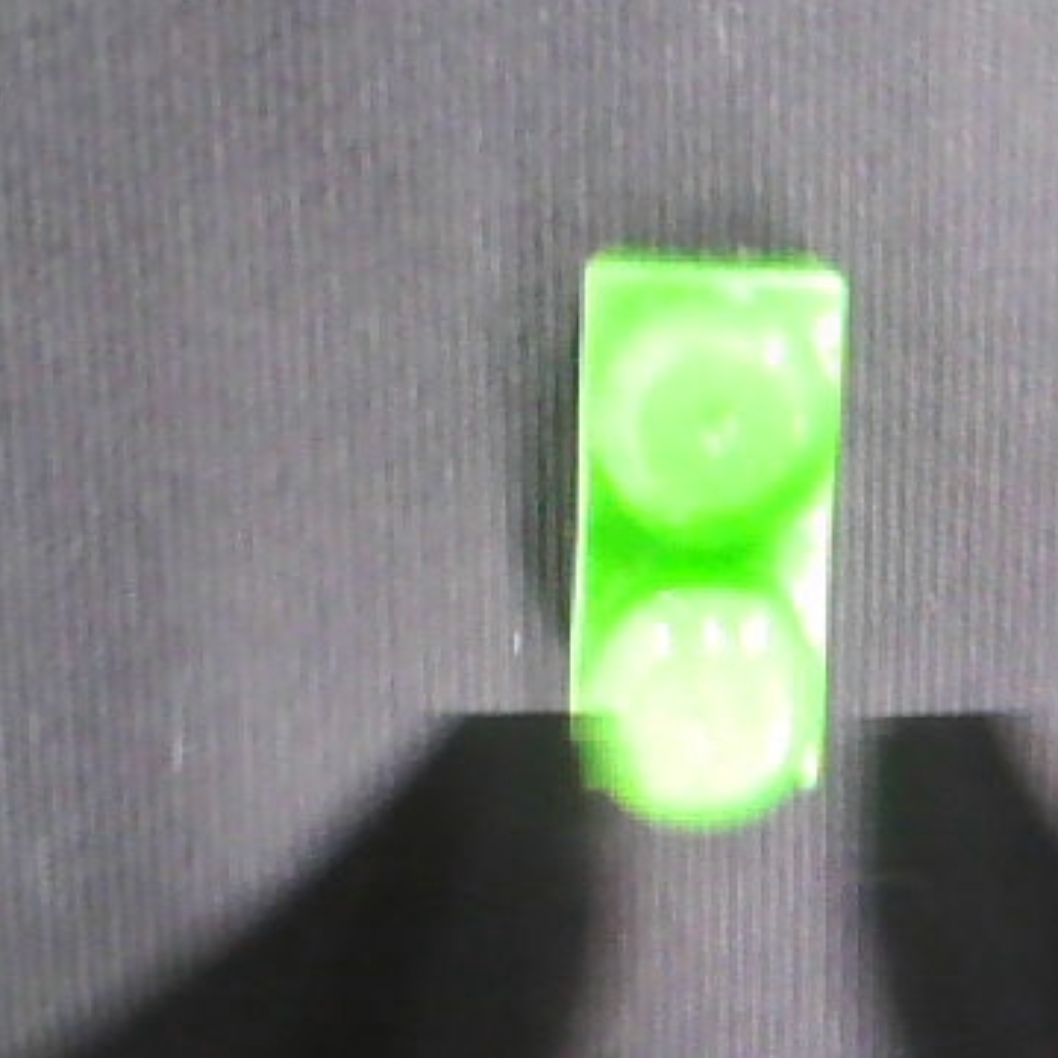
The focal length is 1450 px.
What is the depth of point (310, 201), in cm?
19.6
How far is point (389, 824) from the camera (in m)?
0.09
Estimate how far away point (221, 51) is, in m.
0.19
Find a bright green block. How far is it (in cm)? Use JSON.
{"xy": [709, 377], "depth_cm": 15.2}
